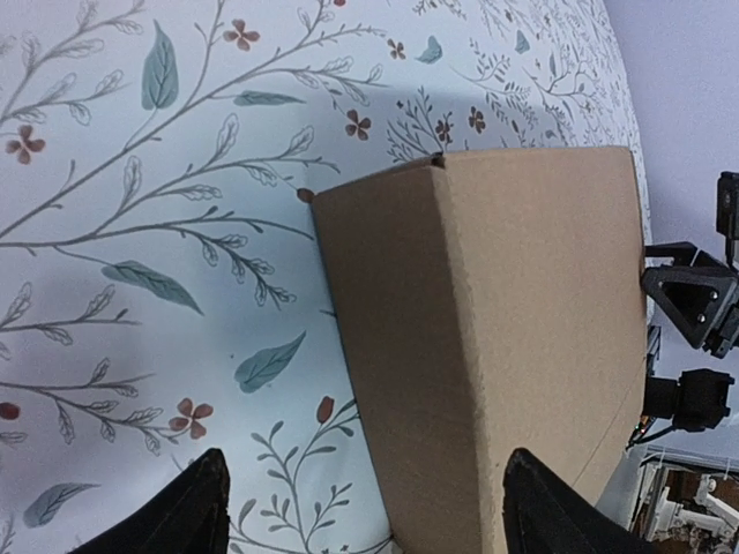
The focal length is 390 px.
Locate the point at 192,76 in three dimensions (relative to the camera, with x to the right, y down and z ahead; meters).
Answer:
(-0.060, -0.068, 0.117)

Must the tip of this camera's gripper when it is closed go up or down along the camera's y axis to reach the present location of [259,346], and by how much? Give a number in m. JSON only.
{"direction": "up", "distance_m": 0.026}

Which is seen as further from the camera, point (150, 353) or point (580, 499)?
point (150, 353)

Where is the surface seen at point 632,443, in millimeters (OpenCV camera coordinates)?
(445, 288, 511)

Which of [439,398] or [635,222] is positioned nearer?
[439,398]

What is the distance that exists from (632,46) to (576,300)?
714 mm

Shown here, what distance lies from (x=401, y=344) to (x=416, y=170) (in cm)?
5.7

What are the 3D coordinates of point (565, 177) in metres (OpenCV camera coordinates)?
(0.089, -0.042, 0.157)

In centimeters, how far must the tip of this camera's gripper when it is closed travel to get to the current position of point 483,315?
5.7

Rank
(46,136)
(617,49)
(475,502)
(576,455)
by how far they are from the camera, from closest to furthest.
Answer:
(46,136) < (475,502) < (576,455) < (617,49)

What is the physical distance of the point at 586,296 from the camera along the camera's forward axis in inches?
6.73

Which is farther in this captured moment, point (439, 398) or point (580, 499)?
point (439, 398)

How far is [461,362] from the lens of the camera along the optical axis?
0.372 feet

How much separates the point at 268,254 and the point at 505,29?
0.26 m

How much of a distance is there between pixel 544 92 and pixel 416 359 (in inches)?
10.72

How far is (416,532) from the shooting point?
0.511 feet

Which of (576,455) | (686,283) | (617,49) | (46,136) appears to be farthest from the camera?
(617,49)

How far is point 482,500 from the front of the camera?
0.12 m

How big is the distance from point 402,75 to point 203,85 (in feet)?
0.33

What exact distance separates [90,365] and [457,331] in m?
0.11

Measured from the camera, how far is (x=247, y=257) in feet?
0.43

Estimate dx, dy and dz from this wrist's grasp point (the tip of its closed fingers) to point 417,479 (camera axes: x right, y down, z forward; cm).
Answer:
(2.1, 3.2, 5.1)

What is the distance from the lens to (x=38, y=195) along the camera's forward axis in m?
0.09

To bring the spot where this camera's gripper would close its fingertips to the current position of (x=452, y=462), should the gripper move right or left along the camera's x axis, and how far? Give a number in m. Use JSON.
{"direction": "right", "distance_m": 0.030}

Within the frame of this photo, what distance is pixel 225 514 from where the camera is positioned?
0.09 meters

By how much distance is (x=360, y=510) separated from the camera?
0.16 metres

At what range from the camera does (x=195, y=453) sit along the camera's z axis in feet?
0.38
